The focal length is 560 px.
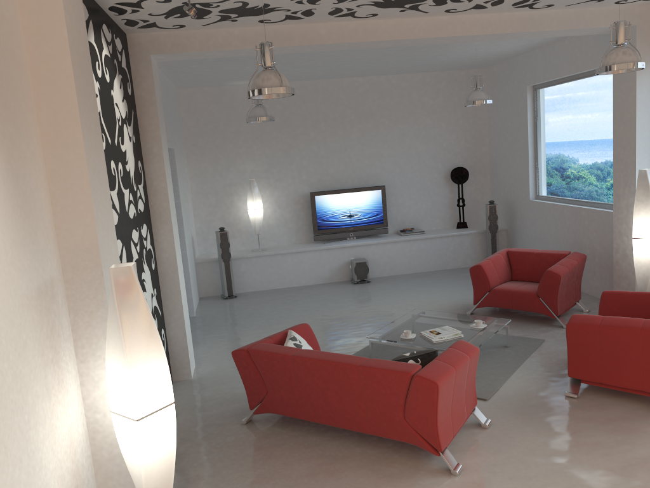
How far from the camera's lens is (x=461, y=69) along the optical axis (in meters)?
10.1

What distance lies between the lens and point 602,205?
24.5 feet

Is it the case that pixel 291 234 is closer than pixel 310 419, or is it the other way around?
pixel 310 419

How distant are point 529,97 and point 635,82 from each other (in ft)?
9.20

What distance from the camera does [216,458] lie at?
4.31 m

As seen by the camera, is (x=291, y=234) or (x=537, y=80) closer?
(x=537, y=80)

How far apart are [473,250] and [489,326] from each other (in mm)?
4372

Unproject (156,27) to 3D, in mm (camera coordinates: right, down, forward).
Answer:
(-1553, -1998, 5189)

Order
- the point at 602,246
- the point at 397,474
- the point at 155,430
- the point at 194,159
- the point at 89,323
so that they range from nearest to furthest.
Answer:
the point at 155,430 < the point at 89,323 < the point at 397,474 < the point at 602,246 < the point at 194,159

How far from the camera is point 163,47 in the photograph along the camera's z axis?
5.43 meters

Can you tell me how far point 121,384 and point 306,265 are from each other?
278 inches

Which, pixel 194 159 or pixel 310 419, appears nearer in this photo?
pixel 310 419

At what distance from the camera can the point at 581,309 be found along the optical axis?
718 cm

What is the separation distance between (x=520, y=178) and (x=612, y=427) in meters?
5.79

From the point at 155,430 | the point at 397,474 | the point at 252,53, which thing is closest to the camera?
the point at 155,430

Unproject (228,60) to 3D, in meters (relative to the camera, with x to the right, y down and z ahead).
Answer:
(-1.24, -2.36, 7.24)

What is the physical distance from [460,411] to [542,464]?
25.2 inches

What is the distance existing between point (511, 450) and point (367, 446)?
3.45ft

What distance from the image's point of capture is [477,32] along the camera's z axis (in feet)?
19.1

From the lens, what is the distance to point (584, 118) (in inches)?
303

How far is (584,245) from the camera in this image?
777 cm

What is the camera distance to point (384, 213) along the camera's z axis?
10139 millimetres

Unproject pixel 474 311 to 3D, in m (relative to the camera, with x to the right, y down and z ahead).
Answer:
(1.99, 0.89, 7.48)
